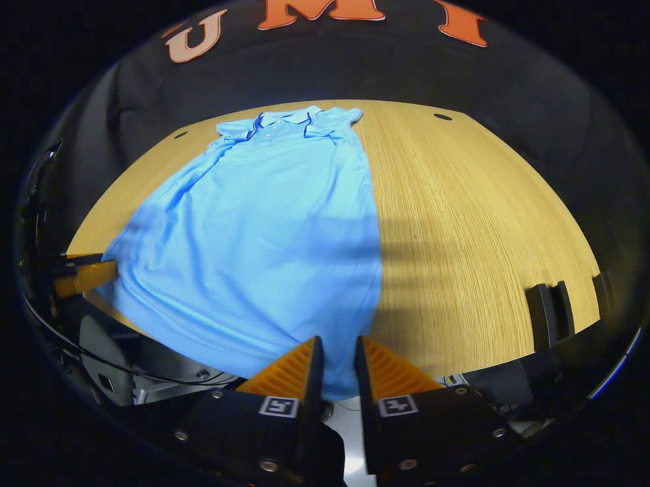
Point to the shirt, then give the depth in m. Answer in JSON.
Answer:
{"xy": [258, 243], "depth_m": 0.192}

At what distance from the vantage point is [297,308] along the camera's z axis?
0.151 meters

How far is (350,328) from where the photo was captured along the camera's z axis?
0.138 meters

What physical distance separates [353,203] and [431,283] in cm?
11.5

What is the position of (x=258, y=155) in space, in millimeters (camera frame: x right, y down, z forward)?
(-104, -155, 303)

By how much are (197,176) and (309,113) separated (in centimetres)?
28.9

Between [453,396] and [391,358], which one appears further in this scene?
[391,358]

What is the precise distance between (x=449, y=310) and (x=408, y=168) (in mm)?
208

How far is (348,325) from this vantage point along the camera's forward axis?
0.140 metres

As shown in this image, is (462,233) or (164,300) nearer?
(164,300)

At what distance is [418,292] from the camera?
151 millimetres

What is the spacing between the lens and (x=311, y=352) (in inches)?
4.41

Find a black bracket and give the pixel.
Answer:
[548,312]

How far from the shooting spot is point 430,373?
110 millimetres

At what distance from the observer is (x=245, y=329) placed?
142 millimetres

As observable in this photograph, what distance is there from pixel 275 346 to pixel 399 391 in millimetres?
94

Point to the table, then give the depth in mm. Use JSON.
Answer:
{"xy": [482, 237], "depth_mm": 177}

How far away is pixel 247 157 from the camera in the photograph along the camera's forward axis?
30.3 centimetres

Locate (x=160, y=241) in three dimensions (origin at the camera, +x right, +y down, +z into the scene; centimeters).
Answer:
(-19.5, -0.4, 20.1)

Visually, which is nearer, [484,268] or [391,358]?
[391,358]
